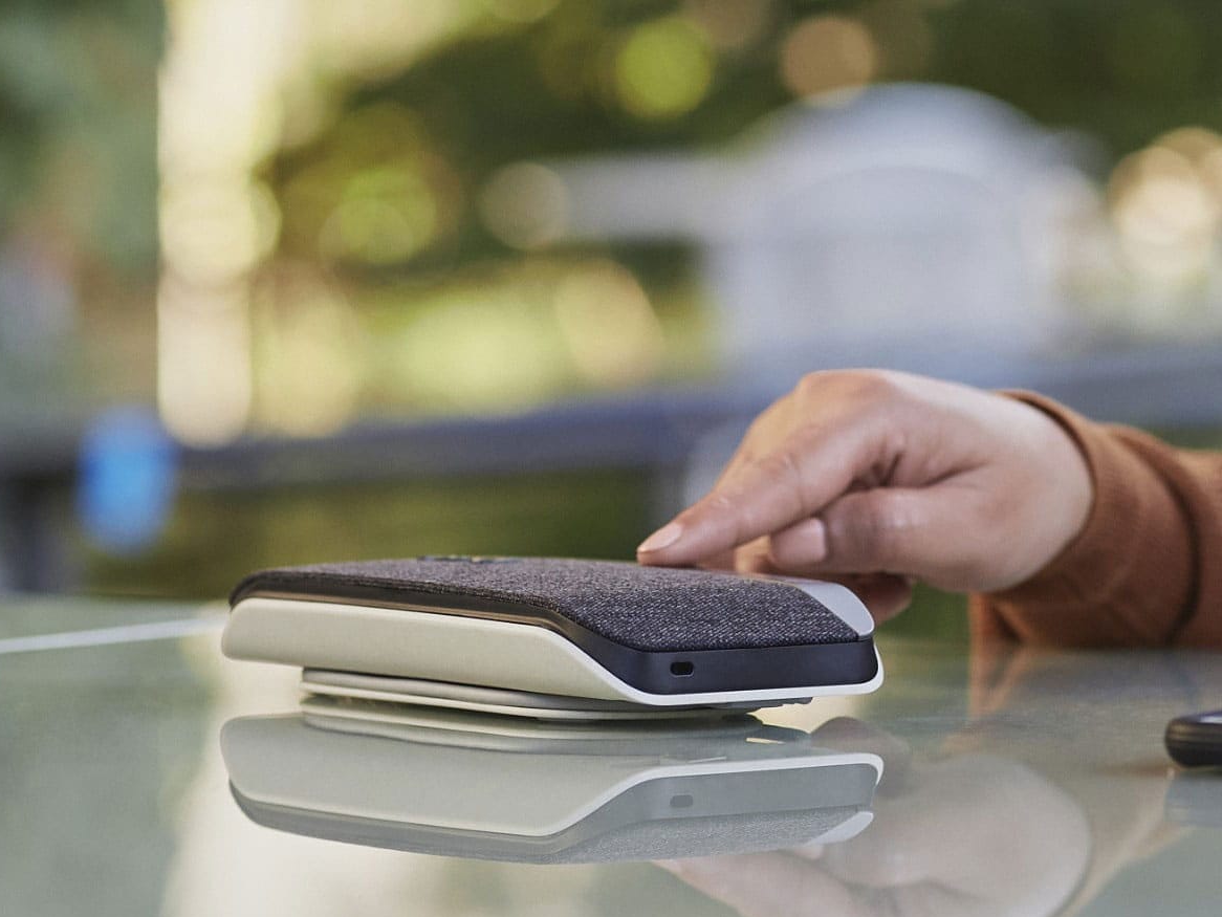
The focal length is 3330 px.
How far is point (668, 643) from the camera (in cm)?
80.5
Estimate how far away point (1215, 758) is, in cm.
73.9
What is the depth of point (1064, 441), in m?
1.149
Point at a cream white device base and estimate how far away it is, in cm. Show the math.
Location: (463, 658)
Edges: (227, 628), (873, 689)
Size in the image = √((873 - 227)² + (689 - 628)²) = 649 px
True size ≈ 16.4 cm
Depth = focal length × true size / size in the image = 3330 × 16.4 / 649 = 84.1 cm
